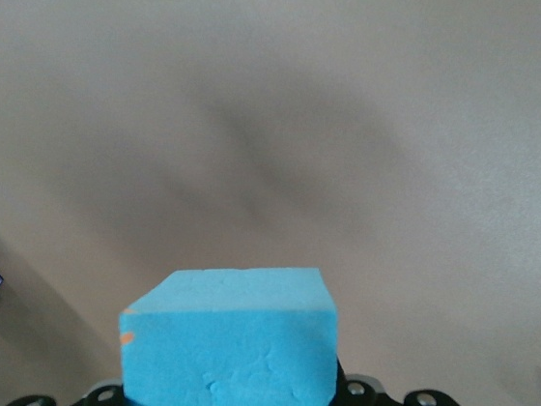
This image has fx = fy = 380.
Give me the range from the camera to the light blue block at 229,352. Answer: about 10.1 centimeters
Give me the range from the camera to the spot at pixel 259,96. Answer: about 33.0 centimeters
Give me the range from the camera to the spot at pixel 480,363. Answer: about 30.7 centimeters
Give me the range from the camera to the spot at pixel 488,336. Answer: about 30.2 centimeters
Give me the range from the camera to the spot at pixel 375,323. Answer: about 33.0 centimeters
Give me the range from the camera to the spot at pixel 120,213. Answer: about 39.5 centimeters
